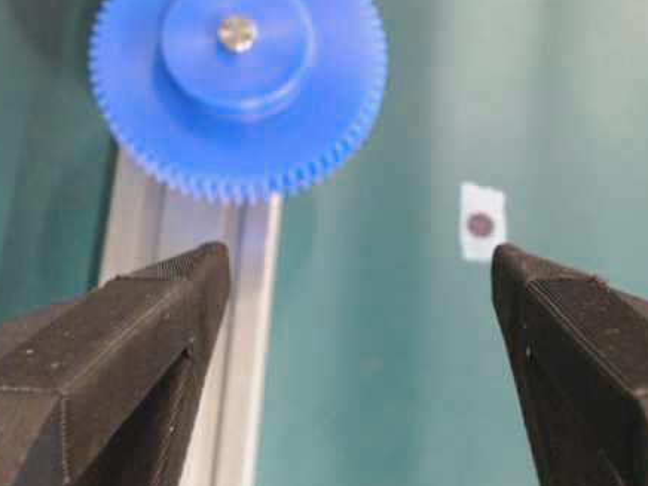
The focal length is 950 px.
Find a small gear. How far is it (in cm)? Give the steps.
Location: (240, 43)
Edge pixels: (92, 38), (382, 96)
Apparent size = sqrt((382 - 92)^2 + (96 - 38)^2) = 296 px
True size: about 10.0 cm
Depth = focal length * true size / apparent size = 950 * 10.0 / 296 = 32.1 cm
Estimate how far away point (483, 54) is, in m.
0.404
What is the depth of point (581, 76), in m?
0.404
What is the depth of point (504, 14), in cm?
41.3
